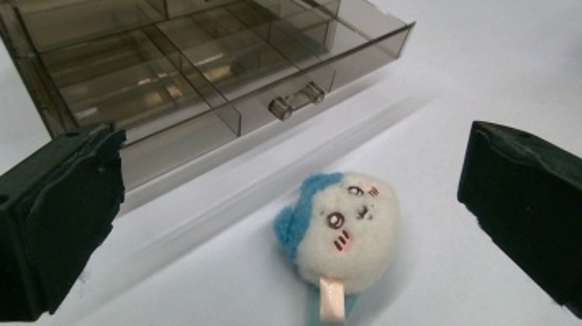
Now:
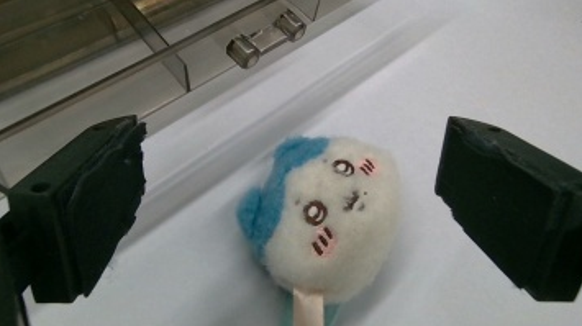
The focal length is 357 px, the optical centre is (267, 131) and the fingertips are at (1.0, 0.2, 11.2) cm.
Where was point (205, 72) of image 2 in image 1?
[253, 122]
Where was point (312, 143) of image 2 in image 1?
[330, 176]
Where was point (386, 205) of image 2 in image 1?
[389, 216]
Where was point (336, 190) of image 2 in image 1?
[351, 205]
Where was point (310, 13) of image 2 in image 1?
[327, 87]
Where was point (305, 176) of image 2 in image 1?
[327, 195]
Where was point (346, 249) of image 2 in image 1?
[360, 246]
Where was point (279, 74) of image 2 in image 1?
[302, 133]
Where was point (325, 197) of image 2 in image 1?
[343, 209]
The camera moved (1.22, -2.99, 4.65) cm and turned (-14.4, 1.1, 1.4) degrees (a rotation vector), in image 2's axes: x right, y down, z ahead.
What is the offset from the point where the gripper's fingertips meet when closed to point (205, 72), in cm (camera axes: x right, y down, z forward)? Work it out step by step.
In image 1: (253, 122)
Lens distortion: small
Without the rotation = (253, 122) rotated by (14.4, -1.1, -1.4) degrees = (244, 30)
Shift in y = 30 − 72 = -42 px
Pixels from centre = 30 − 131 = -101 px
Depth = (focal length × move down − pixels from centre × move ahead) ÷ shift = (357 × (-2.99) − (-101) × 4.65) ÷ (-42) = (-1067.43 − (-469.65)) ÷ (-42) = -597.78 ÷ (-42) = 14.2 cm
Right of the camera = (x − centre x) × depth ÷ focal length = (205 − 267) × 14.2 ÷ 357 = -2.5 cm
Down from the camera = (y − centre y) × depth ÷ focal length = (72 − 131) × 14.2 ÷ 357 = -2.3 cm
Offset = (right, down, depth) − fingertips = (-2.5, -2.3, 14.2) − (1.0, 0.2, 11.2) = (-3.5, -2.5, 3.0) cm
Between the fingers? no
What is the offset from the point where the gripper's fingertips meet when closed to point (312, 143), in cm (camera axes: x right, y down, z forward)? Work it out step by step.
In image 1: (330, 176)
Lens distortion: small
Without the rotation = (330, 176) rotated by (14.4, -1.1, -1.4) degrees = (323, 84)
Shift in y = 84 − 143 = -59 px
Pixels from centre = 84 − 131 = -47 px
Depth = (focal length × move down − pixels from centre × move ahead) ÷ shift = (357 × (-2.99) − (-47) × 4.65) ÷ (-59) = (-1067.43 − (-218.55)) ÷ (-59) = -848.88 ÷ (-59) = 14.4 cm
Right of the camera = (x − centre x) × depth ÷ focal length = (312 − 267) × 14.4 ÷ 357 = 1.8 cm
Down from the camera = (y − centre y) × depth ÷ focal length = (143 − 131) × 14.4 ÷ 357 = 0.5 cm
Offset = (right, down, depth) − fingertips = (1.8, 0.5, 14.4) − (1.0, 0.2, 11.2) = (0.8, 0.3, 3.2) cm
Between the fingers? no
